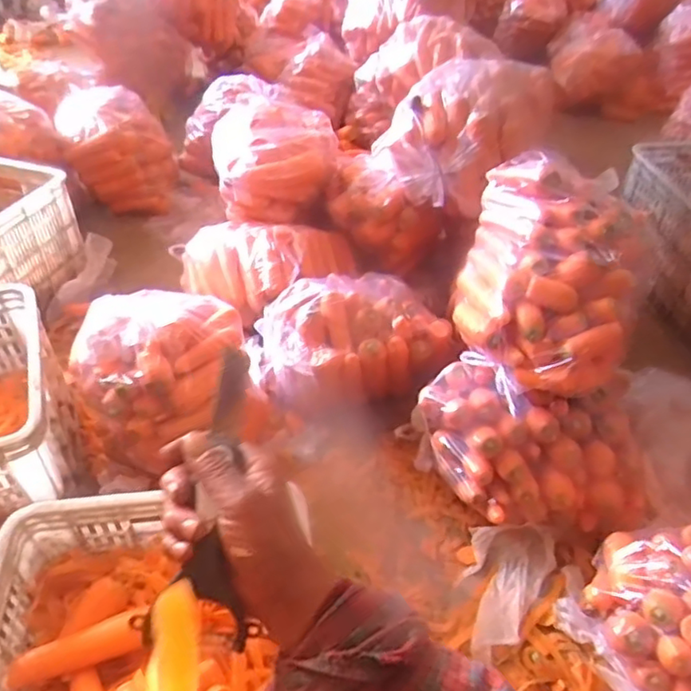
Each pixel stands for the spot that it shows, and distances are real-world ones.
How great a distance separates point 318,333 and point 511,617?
0.534 m

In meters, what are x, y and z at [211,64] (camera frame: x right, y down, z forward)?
(-0.480, -1.004, 2.170)

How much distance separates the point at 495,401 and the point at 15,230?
95.3 centimetres

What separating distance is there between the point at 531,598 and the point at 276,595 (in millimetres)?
672

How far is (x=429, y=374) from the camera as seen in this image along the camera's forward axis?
3.613 feet

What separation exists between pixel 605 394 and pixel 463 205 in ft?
1.512

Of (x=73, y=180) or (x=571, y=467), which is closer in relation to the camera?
(x=571, y=467)

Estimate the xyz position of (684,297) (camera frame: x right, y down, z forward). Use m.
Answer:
(0.782, -0.111, 1.410)

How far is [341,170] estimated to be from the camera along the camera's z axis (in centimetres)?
134.4

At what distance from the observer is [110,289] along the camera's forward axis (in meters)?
1.396

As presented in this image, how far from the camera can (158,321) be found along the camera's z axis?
89.8 cm

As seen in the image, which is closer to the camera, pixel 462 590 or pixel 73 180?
pixel 462 590

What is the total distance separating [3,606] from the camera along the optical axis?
65.9cm

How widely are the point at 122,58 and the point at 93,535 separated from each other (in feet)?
5.561

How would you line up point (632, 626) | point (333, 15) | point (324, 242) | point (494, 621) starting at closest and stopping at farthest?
point (632, 626) → point (494, 621) → point (324, 242) → point (333, 15)

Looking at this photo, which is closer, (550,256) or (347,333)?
(550,256)

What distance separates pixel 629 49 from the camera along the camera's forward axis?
7.516ft

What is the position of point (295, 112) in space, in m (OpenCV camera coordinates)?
(-0.111, -0.519, 1.353)

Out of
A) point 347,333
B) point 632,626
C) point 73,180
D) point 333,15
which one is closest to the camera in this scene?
point 632,626

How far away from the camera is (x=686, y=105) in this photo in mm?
2132

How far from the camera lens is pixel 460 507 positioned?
1.014m

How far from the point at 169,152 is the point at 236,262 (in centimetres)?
59.1

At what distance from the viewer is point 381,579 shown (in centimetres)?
94.8
